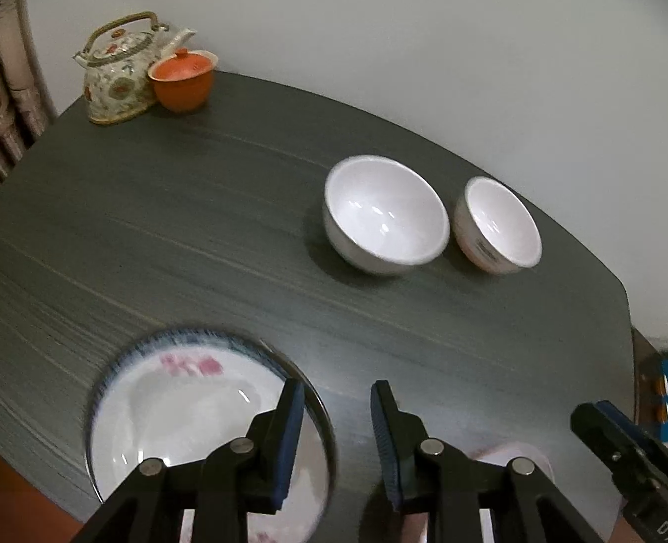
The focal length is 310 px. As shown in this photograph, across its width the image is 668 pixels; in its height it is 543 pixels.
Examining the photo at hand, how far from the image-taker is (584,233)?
0.407 metres

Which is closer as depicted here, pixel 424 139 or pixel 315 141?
pixel 315 141

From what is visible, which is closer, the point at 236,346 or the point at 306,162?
the point at 236,346

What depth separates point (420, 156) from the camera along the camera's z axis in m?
0.381

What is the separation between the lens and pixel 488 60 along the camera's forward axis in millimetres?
273

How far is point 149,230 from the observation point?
247 millimetres

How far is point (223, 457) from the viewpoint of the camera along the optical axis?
65mm

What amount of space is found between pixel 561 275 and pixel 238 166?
0.452 meters

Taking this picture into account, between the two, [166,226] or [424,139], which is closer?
[166,226]

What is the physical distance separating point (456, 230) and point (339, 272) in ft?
0.420

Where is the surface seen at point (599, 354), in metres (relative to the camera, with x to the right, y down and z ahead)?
(0.406, 0.112, 0.324)

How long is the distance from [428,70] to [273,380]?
1.270ft

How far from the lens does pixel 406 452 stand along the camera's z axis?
2.92 inches

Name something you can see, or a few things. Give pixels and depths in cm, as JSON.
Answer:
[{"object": "plates", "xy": [176, 425], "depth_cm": 17.5}, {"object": "small bowl", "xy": [489, 248], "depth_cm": 26.0}]

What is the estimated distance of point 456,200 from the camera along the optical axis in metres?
0.359

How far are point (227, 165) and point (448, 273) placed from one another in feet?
0.845

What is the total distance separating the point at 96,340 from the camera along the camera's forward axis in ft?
0.633

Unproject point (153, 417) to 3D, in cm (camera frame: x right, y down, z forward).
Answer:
(-12.9, 9.9, 17.2)
